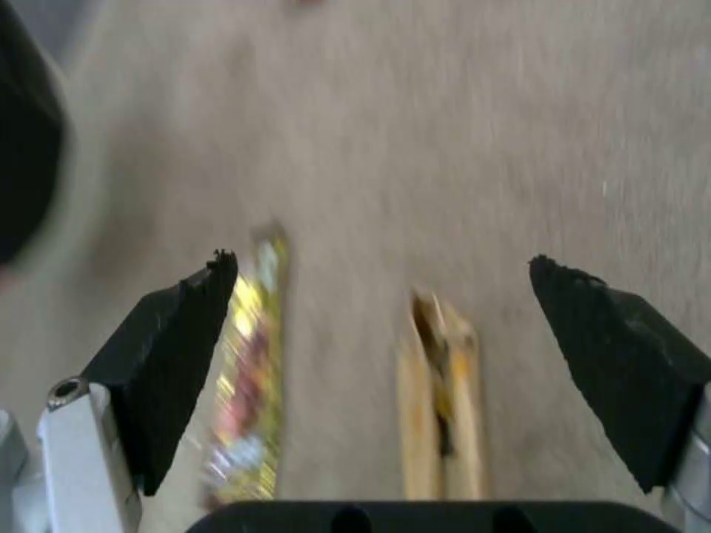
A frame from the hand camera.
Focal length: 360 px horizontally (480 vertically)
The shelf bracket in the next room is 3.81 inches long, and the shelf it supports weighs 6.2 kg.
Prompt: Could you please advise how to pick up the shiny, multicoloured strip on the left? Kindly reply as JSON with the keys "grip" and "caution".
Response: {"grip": "pinch gently across its narrow sides", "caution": "it looks thin and slippery, so close slowly and avoid crushing it"}

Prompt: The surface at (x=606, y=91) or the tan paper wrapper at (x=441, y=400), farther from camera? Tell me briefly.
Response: The surface at (x=606, y=91) is further.

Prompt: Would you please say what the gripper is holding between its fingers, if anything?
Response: Nothing; it's open and empty.

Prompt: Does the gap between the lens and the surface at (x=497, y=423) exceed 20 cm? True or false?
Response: true

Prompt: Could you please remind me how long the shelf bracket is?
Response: 3.81 inches

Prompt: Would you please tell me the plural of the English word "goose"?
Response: Geese

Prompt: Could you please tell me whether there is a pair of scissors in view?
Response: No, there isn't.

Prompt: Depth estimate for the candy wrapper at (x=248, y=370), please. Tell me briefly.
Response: Depth: 36.5 cm.

